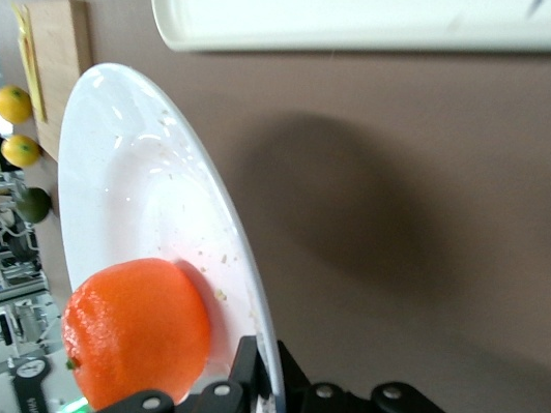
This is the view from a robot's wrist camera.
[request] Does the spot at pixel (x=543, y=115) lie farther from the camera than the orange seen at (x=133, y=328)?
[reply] Nope.
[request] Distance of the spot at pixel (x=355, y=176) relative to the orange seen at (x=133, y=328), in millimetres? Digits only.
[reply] 121
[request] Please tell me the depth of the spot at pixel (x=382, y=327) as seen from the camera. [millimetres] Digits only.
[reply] 192
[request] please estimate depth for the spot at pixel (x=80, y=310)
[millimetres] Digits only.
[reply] 181
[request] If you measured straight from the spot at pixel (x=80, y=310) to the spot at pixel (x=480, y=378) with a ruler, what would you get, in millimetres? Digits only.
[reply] 174
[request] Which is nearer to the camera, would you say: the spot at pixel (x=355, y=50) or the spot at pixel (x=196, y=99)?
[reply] spot at pixel (x=355, y=50)
